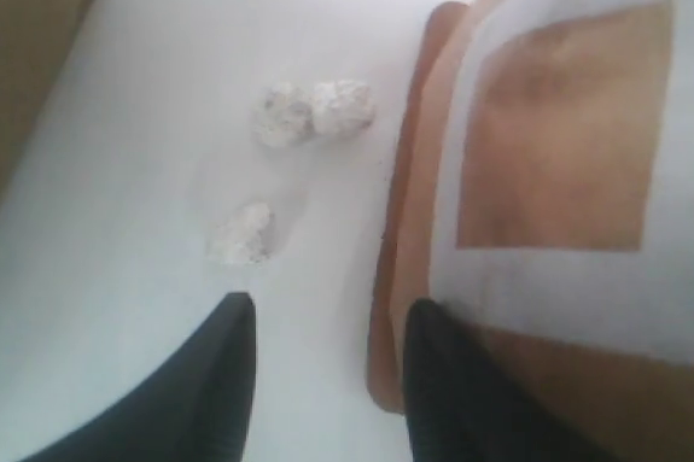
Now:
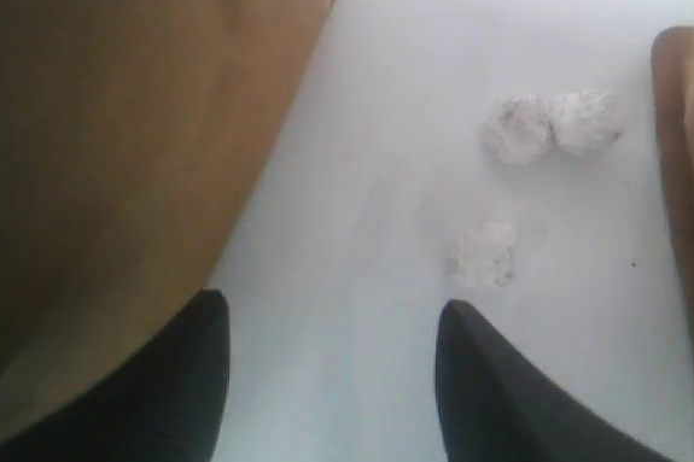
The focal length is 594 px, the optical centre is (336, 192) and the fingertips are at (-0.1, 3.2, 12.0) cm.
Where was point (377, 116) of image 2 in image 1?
[148, 98]
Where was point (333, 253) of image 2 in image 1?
[100, 240]
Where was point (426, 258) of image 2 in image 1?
[189, 240]
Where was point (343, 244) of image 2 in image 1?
[110, 230]
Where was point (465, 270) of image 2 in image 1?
[221, 250]
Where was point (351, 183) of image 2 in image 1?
[120, 168]
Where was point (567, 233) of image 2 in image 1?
[318, 212]
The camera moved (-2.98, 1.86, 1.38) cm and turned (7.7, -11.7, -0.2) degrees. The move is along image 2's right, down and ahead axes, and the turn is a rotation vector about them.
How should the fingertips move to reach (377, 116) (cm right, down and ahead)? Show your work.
In image 1: (148, 98)
Lens distortion: small
With the camera's turn undone = (148, 98) rotated by (-7.7, 11.7, 0.2) degrees = (277, 181)
Parallax in x = 277 - 377 = -100 px
Pixels from centre = 277 - 336 = -59 px
Depth = (focal length * move right - pixels from centre * move ahead) / parallax = (594 * (-2.98) - (-59) * 1.38) / (-100) = (-1770.12 - (-81.42)) / (-100) = -1688.7 / (-100) = 16.9 cm
Right of the camera = (x - centre x) * depth / focal length = (377 - 336) * 16.9 / 594 = 1.2 cm
Down from the camera = (y - centre y) * depth / focal length = (116 - 192) * 16.9 / 594 = -2.2 cm
From the fingertips = (right, down, depth) - fingertips = (1.2, -2.2, 16.9) - (-0.1, 3.2, 12.0) = (1.3, -5.4, 4.9) cm
If I closed now, would that point be between the fingertips? no
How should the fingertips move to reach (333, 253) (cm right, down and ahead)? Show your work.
In image 1: (100, 240)
Lens distortion: small
With the camera's turn undone = (100, 240) rotated by (-7.7, 11.7, 0.2) degrees = (228, 316)
Parallax in x = 228 - 333 = -105 px
Pixels from centre = 228 - 336 = -108 px
Depth = (focal length * move right - pixels from centre * move ahead) / parallax = (594 * (-2.98) - (-108) * 1.38) / (-105) = (-1770.12 - (-149.04)) / (-105) = -1621.08 / (-105) = 15.4 cm
Right of the camera = (x - centre x) * depth / focal length = (333 - 336) * 15.4 / 594 = -0.1 cm
Down from the camera = (y - centre y) * depth / focal length = (253 - 192) * 15.4 / 594 = 1.6 cm
From the fingertips = (right, down, depth) - fingertips = (-0.1, 1.6, 15.4) - (-0.1, 3.2, 12.0) = (0.0, -1.6, 3.4) cm
If I closed now, would that point be between the fingertips? no
